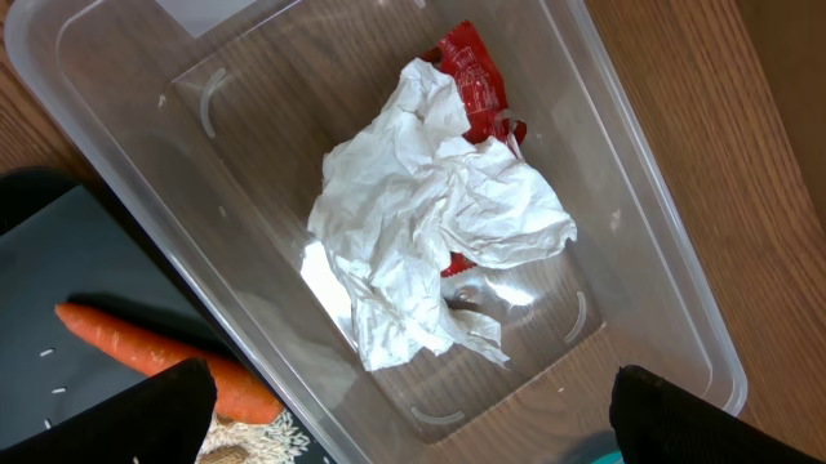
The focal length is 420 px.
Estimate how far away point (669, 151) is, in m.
0.296
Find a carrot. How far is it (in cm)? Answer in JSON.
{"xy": [145, 349], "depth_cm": 22.8}
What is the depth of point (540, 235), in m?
0.239
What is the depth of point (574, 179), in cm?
28.4
